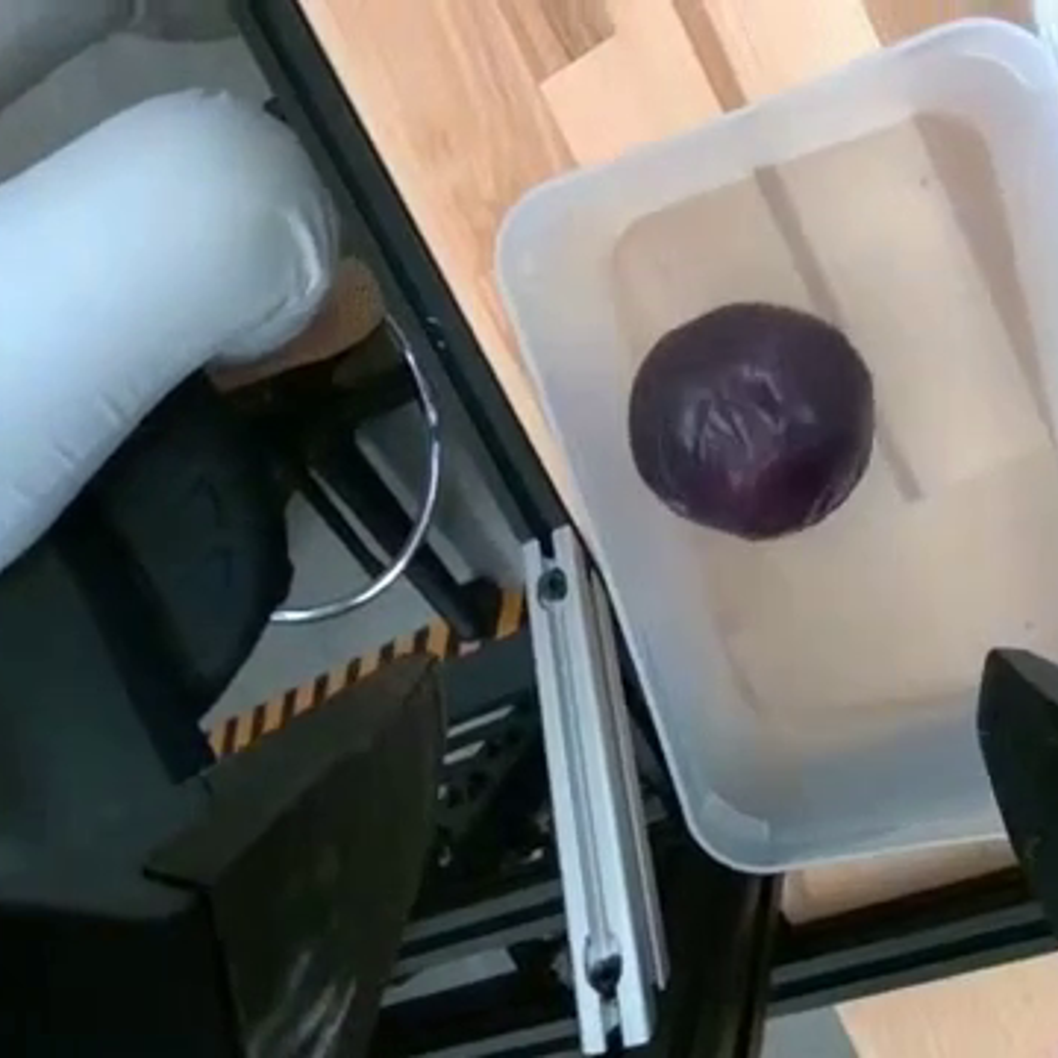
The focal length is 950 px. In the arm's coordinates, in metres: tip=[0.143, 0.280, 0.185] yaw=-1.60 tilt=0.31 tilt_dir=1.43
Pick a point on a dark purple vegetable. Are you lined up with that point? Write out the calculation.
Dark purple vegetable: pixel (753, 392)
Spot straight below the gripper: (837, 435)
Offset right in the picture ≈ -0.021 m
Offset up in the picture ≈ 0.010 m
Picture right, in the arm's axes = (cos(yaw), sin(yaw)) = (cos(-1.60), sin(-1.60)) = (-0.029, -1.000)
Picture up, in the arm's axes = (-sin(yaw), cos(yaw)) = (1.000, -0.029)
Move = offset right × picture right + offset up × picture up = -0.021 × (-0.029, -1.000) + 0.010 × (1.000, -0.029) = (0.011, 0.021) m
Target = tip + move = (0.143, 0.280) + (0.011, 0.021) = (0.154, 0.301) m
Distance to move = √(0.011² + 0.021²) = 0.024 m
Lined up (within 0.02 m)? 0.024 ≥ 0.02, so no
